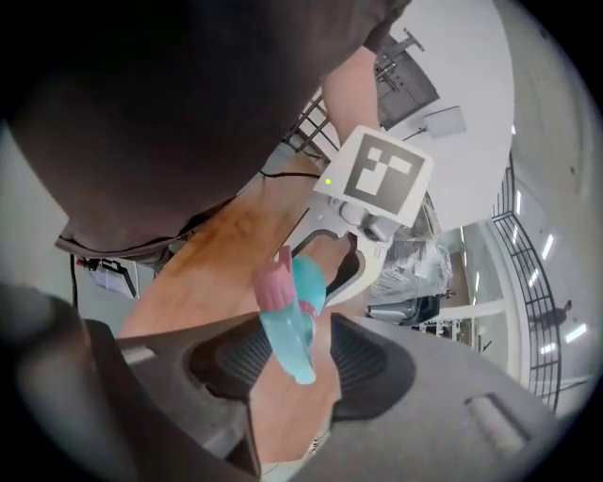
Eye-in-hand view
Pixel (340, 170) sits 10 centimeters from the camera.
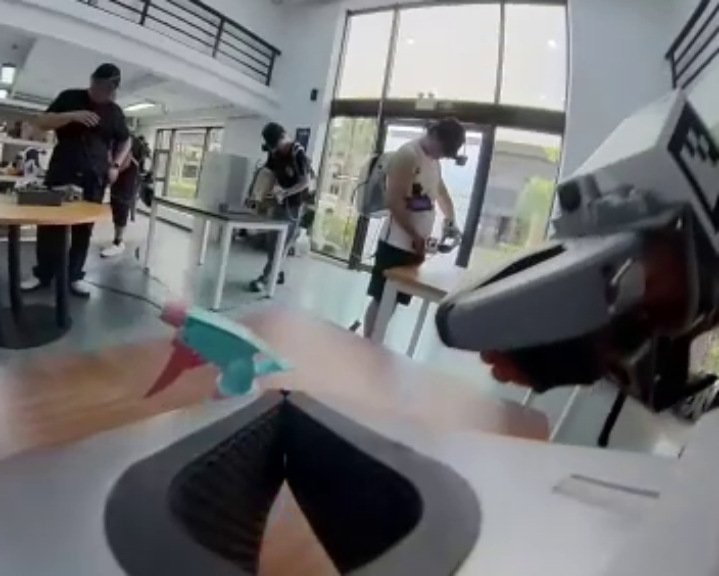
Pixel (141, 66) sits 241 centimeters from the camera.
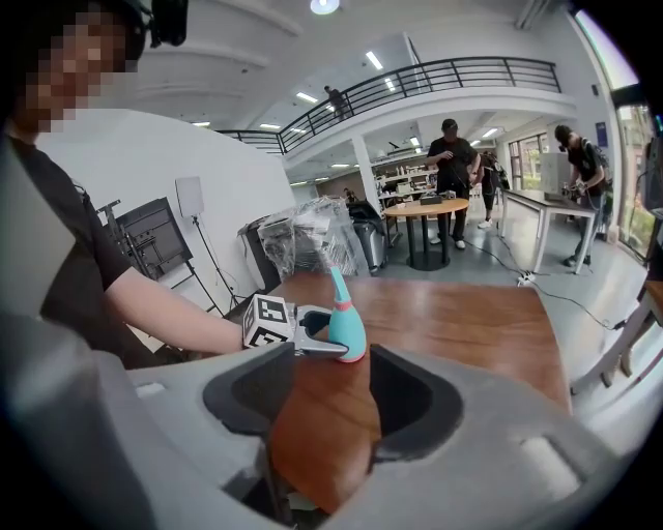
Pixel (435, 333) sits 30 centimeters from the camera.
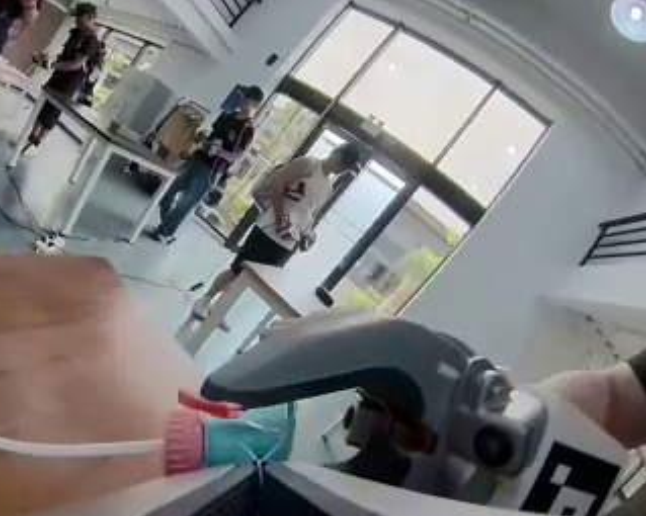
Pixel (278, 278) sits 143 centimeters from the camera.
